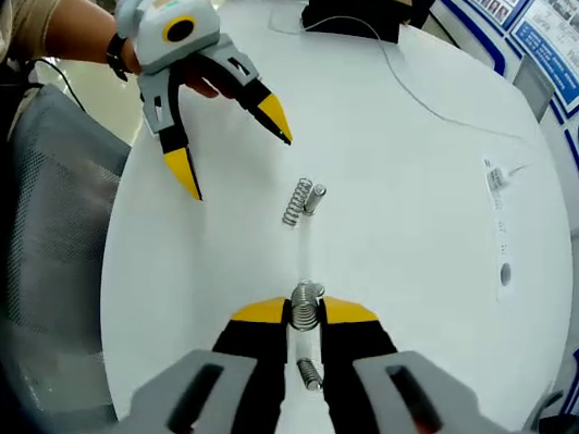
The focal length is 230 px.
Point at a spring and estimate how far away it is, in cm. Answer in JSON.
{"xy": [294, 209], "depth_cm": 24.7}
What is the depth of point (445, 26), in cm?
226.7
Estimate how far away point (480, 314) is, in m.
0.231
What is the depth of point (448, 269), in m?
0.251
